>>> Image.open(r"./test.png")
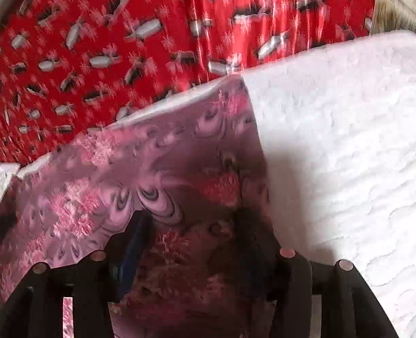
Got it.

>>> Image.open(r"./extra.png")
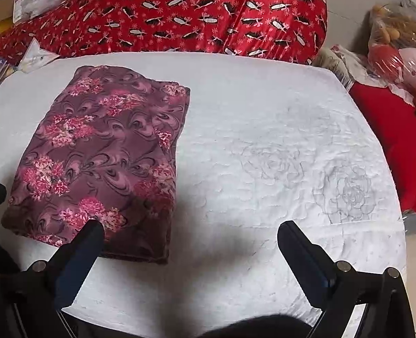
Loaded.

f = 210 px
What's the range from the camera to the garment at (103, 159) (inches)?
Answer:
It's 8 inches away.
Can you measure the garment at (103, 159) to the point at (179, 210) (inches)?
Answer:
4 inches or so.
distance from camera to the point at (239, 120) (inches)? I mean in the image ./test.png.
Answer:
The camera is 6 inches from the point at (239, 120).
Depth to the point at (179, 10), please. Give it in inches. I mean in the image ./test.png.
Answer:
Its depth is about 8 inches.
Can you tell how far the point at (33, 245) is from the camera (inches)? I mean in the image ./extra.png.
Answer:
6 inches.
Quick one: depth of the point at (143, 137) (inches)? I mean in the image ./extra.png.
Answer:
It's 9 inches away.
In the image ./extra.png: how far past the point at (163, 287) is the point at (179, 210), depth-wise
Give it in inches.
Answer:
The point at (179, 210) is 2 inches farther back.
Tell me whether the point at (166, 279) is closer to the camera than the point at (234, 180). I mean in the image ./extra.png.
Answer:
yes
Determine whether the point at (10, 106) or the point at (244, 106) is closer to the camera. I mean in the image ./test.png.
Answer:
The point at (244, 106), it seems.
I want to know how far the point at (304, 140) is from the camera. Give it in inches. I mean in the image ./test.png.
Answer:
Somewhere near 5 inches.
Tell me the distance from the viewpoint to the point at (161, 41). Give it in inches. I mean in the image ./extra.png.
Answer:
The point at (161, 41) sits about 22 inches away.
